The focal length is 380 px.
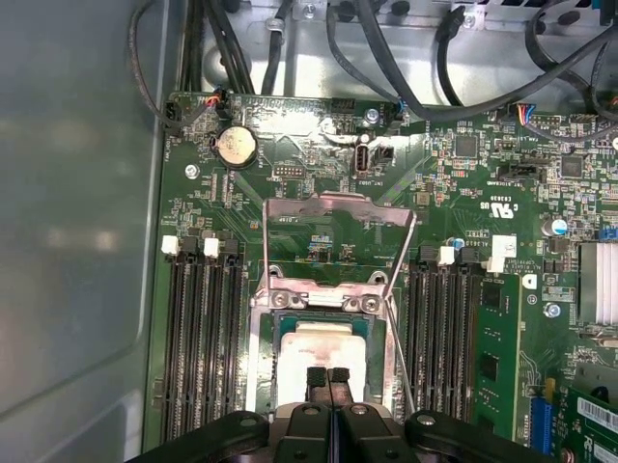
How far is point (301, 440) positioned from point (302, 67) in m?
0.20

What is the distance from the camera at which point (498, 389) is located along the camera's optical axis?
17.5 cm

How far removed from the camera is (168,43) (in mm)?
205

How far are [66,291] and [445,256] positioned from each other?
159mm

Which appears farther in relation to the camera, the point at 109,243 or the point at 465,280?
the point at 465,280

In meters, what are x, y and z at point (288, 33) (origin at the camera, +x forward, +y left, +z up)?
(0.223, 0.011, 0.119)

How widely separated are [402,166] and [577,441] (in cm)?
15.2

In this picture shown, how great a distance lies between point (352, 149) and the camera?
0.21 m

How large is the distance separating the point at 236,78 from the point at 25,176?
0.14 metres

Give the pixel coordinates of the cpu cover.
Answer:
[339,203]

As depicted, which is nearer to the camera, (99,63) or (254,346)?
(99,63)

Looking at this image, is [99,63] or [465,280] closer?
[99,63]

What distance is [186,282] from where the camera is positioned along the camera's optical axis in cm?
19.9

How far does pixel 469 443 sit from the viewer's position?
0.10 m

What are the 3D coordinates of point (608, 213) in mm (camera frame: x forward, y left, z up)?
(204, -163, 12)

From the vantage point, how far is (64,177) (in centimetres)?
12.6

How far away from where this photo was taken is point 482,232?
0.667ft

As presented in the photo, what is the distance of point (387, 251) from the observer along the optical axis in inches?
7.96
